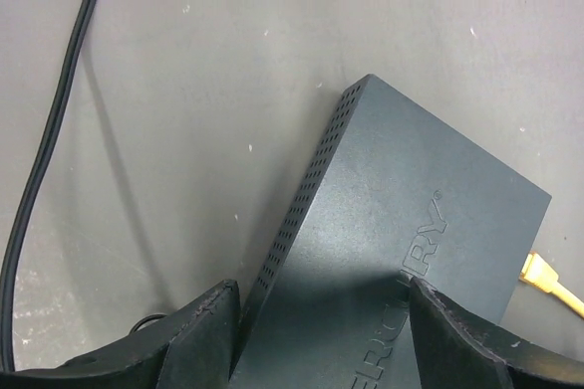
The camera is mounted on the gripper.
the yellow plug depth value (m): 0.189
